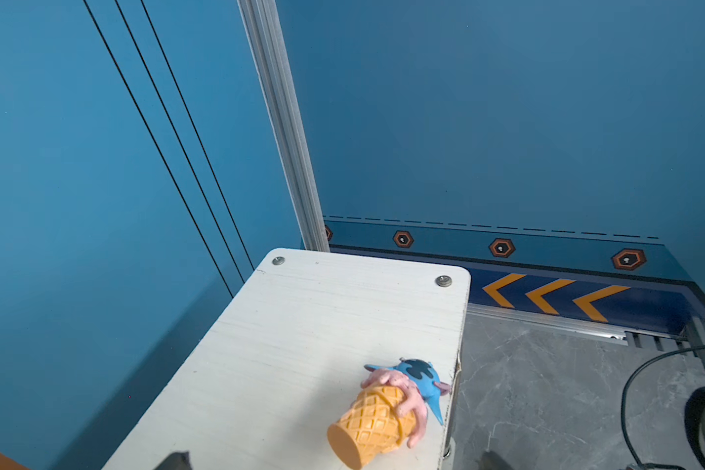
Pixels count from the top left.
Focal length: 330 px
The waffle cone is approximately 3 centimetres in width.
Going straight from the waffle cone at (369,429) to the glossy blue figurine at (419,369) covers 5 centimetres.
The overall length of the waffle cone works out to 4 centimetres.
